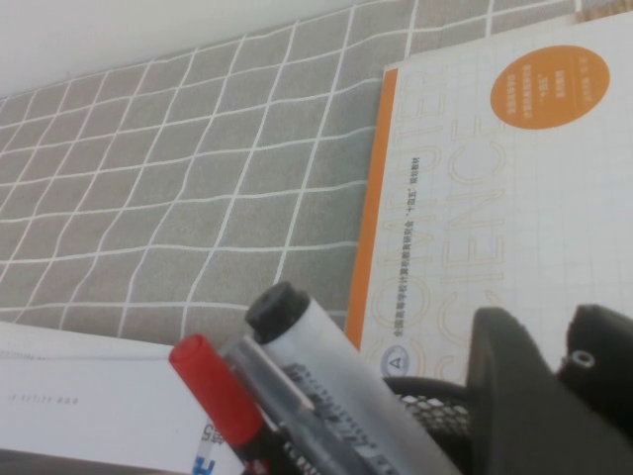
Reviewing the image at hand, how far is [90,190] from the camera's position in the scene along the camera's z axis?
0.446 meters

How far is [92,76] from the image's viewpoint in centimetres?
55.4

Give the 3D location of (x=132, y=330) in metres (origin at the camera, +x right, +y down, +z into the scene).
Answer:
(-0.100, 0.049, 0.339)

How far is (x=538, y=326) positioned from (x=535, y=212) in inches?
2.08

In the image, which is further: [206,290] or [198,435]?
[206,290]

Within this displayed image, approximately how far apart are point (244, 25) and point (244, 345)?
15.82 inches

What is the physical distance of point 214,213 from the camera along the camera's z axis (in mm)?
369

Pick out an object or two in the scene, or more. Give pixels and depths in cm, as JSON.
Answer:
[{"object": "white marker", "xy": [316, 361], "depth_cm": 12.9}, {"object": "red-capped pen", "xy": [213, 389], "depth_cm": 13.0}]

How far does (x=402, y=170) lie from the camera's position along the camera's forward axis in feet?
0.984

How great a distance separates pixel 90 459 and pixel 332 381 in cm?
17.8

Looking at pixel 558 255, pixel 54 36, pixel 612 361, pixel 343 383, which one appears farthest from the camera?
pixel 54 36

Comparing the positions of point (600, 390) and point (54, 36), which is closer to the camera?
point (600, 390)

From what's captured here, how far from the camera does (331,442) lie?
13.1 centimetres

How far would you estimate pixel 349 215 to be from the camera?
0.318 metres

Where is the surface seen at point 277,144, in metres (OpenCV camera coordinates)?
(-0.020, -0.063, 0.381)

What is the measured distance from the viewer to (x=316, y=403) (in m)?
0.131

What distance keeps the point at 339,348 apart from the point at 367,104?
0.835ft

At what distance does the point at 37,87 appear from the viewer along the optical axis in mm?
601
